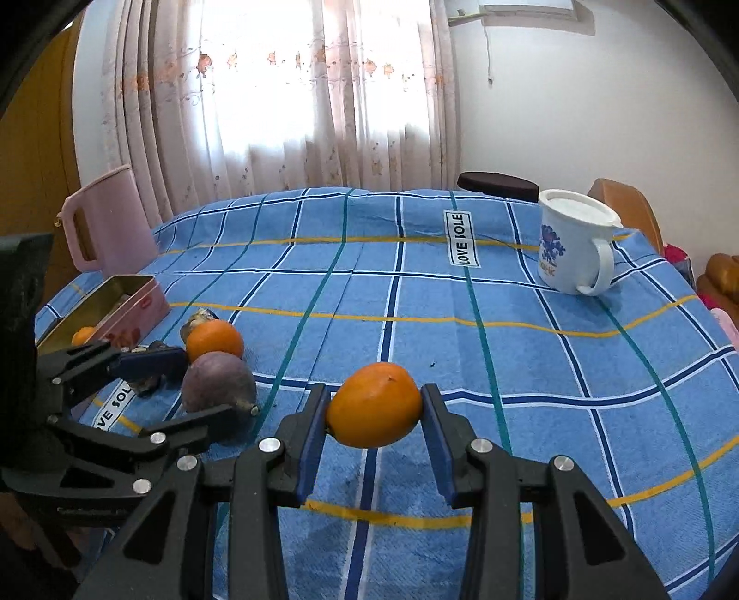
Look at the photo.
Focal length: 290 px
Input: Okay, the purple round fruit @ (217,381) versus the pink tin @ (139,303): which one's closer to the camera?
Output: purple round fruit
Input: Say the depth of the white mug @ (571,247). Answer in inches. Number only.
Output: 8.9
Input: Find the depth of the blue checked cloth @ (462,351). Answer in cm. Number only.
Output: 20.2
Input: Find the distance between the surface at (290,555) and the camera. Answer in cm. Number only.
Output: 9.7
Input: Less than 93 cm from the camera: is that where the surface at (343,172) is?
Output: no
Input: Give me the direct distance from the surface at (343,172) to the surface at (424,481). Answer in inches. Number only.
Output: 61.1
